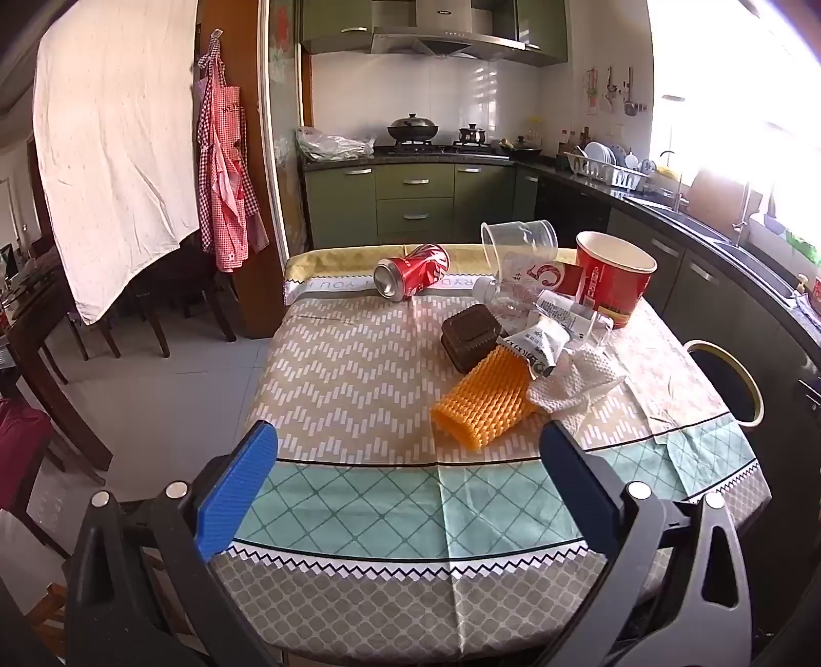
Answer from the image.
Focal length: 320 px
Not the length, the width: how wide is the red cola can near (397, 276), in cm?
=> 5.3 cm
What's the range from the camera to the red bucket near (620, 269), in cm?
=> 32.3 cm
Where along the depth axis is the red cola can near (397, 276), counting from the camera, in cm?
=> 40.6 cm
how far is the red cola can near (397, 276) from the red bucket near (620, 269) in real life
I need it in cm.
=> 28.9 cm
